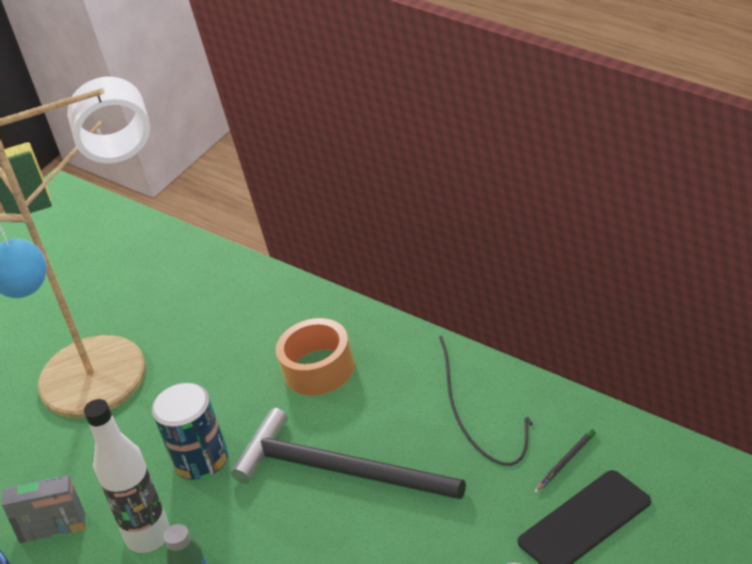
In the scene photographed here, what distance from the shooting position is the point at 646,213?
122.39 inches

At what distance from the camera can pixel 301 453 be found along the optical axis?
2.80m

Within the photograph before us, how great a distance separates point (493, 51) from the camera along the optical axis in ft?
10.16

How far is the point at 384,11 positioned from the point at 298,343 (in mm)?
549

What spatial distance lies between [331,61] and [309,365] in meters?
0.66

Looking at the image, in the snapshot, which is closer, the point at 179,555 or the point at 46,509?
the point at 179,555

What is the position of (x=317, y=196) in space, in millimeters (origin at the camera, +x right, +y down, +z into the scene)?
(-97, -141, 3656)

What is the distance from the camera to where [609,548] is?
2.62 m

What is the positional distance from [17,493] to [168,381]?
30.0 centimetres

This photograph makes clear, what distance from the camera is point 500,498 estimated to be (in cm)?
270.8

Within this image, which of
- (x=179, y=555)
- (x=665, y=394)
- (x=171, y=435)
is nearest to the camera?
(x=179, y=555)

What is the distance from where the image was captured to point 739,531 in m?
2.59

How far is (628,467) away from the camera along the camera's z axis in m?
2.70

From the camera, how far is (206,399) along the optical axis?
2.79 metres

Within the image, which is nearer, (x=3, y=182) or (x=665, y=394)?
(x=3, y=182)

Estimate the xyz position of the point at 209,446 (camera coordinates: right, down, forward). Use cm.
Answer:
(-21.2, 20.8, 280.4)

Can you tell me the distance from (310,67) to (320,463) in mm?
847
